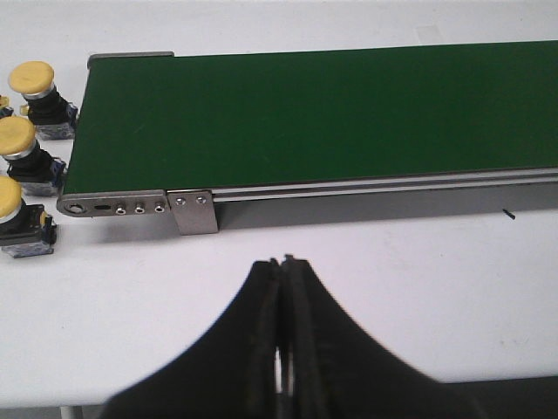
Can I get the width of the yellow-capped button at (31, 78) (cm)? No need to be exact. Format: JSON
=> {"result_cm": 4}
